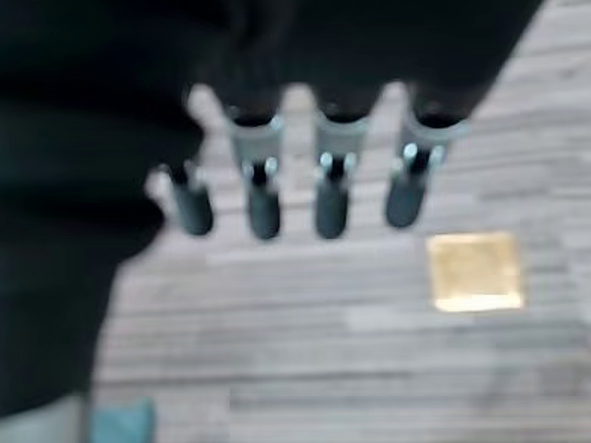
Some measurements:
How long would a straight line from the surface at (x=171, y=14) to the surface at (x=209, y=241) be? Answer in inches. Reply in plain English.
Answer:
The distance from the surface at (x=171, y=14) to the surface at (x=209, y=241) is 26.4 inches.
Estimate how far from the lens the surface at (x=488, y=357) is. Answer in inches. Reply in plain English.
Answer:
The camera sees the surface at (x=488, y=357) at a depth of 21.8 inches.
Please report the distance between the lens and the surface at (x=209, y=241). Answer in inches. Reply in plain English.
Answer:
The estimated depth of the surface at (x=209, y=241) from the camera is 28.2 inches.
I'm wondering how far the surface at (x=457, y=428) is from the surface at (x=520, y=115). Answer in inches. Reply in plain English.
Answer:
In the real scene, the surface at (x=520, y=115) and the surface at (x=457, y=428) are separated by 18.0 inches, point to point.
What's the range from the camera to the surface at (x=467, y=254)? Answer in inches. Reply in plain English.
Answer:
Relative to the camera, the surface at (x=467, y=254) sits at a depth of 24.5 inches.
How far away does the surface at (x=520, y=115) sit from the point where this was shot? Answer in inches. Reply in plain English.
Answer:
The surface at (x=520, y=115) lies at roughly 28.2 inches from the camera.
checking depth order, the surface at (x=171, y=14) or the surface at (x=381, y=297) nearer the camera? Reply in plain English.
Answer:
Of the surface at (x=171, y=14) and the surface at (x=381, y=297), nearest the camera position is the surface at (x=171, y=14).
